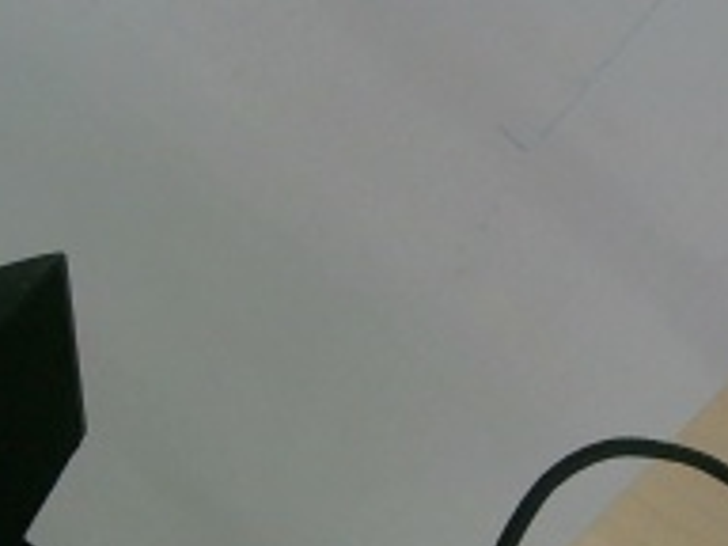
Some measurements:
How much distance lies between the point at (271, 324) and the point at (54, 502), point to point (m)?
~0.127 meters
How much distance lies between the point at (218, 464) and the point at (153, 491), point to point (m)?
~0.032 meters
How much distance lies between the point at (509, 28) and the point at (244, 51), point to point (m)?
~0.111 meters
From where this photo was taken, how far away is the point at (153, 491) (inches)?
~14.6 inches
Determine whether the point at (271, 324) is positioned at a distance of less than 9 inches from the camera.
Nope
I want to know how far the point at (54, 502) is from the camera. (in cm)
~37.1 centimeters
